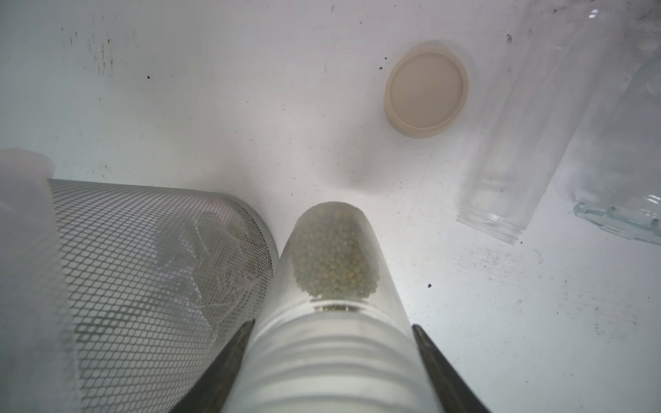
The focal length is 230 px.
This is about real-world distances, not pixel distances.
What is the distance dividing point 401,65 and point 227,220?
0.236 metres

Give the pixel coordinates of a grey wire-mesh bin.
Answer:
(143, 251)

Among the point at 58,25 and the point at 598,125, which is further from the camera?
the point at 58,25

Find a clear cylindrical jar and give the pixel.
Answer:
(332, 371)

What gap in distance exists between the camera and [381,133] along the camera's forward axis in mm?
259

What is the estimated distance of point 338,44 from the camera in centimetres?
26.4

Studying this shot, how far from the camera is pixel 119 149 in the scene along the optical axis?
0.341 meters

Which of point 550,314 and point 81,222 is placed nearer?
point 81,222

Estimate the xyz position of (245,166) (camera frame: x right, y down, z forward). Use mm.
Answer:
(-112, -46, 298)

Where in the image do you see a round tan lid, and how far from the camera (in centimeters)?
(425,93), 24.3 centimeters

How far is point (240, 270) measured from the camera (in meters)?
0.227

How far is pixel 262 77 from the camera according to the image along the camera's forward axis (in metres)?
0.286

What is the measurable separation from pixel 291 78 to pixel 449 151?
19.7 centimetres

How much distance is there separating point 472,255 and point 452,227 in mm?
34

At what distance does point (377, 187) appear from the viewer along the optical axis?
26.4 cm

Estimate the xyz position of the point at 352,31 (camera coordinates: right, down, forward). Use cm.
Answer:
(2.1, -18.2, 26.0)

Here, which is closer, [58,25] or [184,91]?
[184,91]

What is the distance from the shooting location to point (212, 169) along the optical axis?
0.309m

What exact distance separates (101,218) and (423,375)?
0.186 metres

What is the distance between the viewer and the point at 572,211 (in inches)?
8.81
